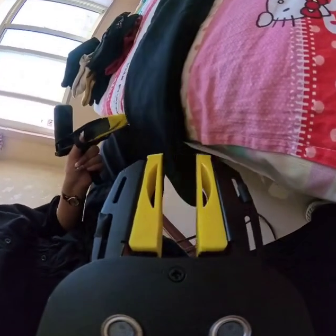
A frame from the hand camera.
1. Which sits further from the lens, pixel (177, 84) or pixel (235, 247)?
pixel (177, 84)
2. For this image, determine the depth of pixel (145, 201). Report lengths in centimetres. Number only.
8.0
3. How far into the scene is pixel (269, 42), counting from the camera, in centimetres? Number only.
6.7
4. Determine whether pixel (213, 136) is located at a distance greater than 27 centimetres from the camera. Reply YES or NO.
NO
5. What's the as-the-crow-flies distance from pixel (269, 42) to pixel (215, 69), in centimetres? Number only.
5.3
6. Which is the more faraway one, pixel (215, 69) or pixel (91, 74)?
pixel (91, 74)
